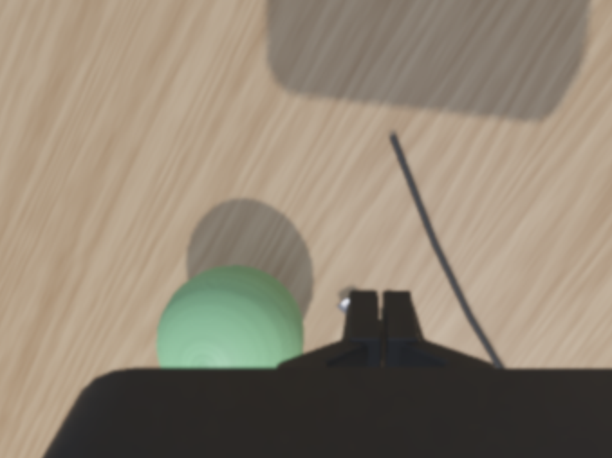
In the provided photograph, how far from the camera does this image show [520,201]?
0.276 meters

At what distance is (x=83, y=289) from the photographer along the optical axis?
1.121ft

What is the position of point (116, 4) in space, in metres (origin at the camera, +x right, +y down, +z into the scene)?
(-0.097, -0.116, 0.304)

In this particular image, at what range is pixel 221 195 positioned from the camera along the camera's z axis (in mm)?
312

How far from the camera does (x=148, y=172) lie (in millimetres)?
318

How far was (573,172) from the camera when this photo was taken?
0.268 m

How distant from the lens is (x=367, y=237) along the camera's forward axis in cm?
29.8

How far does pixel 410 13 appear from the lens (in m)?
0.271

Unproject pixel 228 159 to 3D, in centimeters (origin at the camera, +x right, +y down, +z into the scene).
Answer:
(-4.1, -3.7, 30.7)

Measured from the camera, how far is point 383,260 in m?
0.298

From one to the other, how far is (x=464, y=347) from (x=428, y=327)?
0.073 feet
